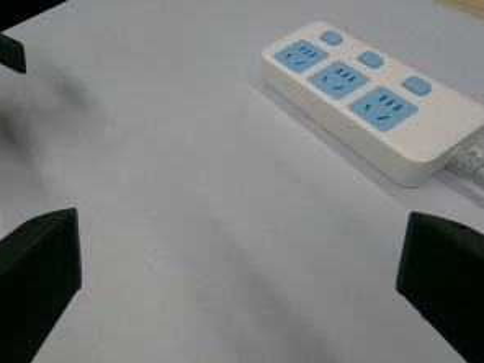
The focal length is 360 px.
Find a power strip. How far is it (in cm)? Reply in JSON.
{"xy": [396, 115], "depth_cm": 23.9}
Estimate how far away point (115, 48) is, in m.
0.40
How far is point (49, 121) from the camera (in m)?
0.35
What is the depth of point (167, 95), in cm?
34.0
